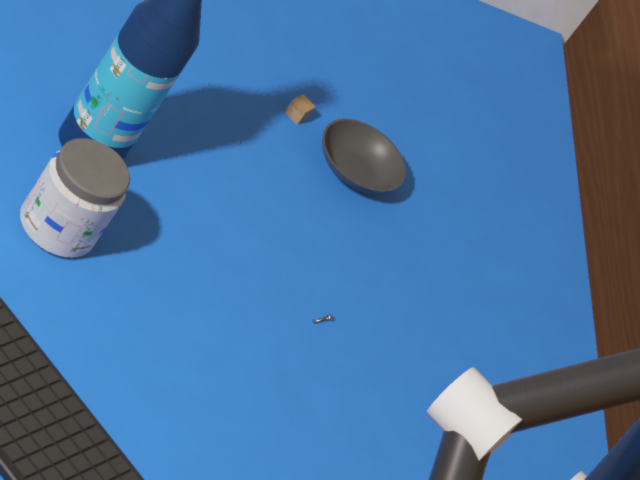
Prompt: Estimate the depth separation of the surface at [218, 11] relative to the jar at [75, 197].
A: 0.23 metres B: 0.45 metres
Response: B

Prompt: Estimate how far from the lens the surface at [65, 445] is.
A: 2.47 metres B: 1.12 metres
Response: A

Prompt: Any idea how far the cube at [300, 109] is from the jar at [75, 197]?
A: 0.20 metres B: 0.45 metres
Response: B

